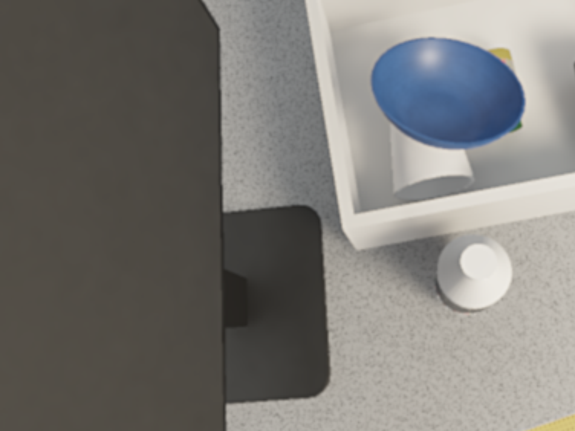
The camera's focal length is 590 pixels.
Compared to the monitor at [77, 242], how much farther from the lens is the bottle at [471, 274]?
14.1 centimeters

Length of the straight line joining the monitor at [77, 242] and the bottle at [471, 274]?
30.7 centimeters

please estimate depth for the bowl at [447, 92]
62.4 centimeters

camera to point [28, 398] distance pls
29.3 centimeters

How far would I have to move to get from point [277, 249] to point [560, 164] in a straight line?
34.3 centimeters

